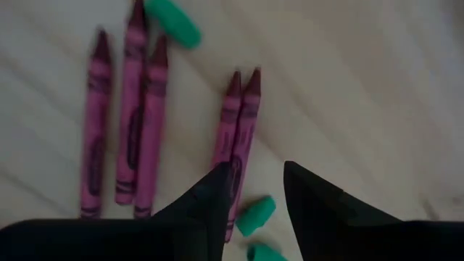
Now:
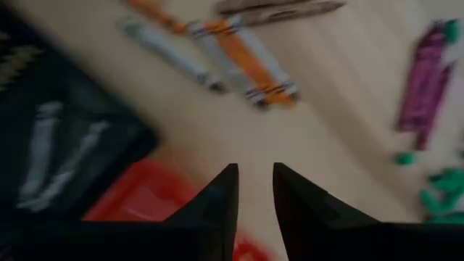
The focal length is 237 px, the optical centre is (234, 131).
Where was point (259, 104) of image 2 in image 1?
out of view
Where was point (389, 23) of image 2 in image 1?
[15, 13]
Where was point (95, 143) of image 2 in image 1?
out of view
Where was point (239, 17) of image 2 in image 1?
out of view
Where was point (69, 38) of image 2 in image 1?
out of view
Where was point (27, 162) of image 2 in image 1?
out of view
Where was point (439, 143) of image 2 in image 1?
hidden
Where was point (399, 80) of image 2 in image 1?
[77, 138]
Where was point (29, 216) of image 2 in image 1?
out of view
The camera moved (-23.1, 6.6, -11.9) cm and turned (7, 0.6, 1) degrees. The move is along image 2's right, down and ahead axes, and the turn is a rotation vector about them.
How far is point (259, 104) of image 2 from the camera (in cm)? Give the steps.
In image 1: out of view, so can't triangulate
Estimated depth ≈ 19.7 cm
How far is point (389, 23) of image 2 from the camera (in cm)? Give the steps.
In image 1: (15, 13)
Lens distortion: small
Without the rotation = (15, 13) rotated by (-7, -0.6, -1) degrees = (20, 50)
Disparity in x = 20 - 389 = -369 px
Pixels from centre = 20 - 234 = -214 px
Depth = (focal length * move right - pixels from centre * move ahead) / disparity = (237 * (-23.1) - (-214) * (-11.9)) / (-369) = (-5474.7 - 2546.6) / (-369) = -8021.3 / (-369) = 21.7 cm
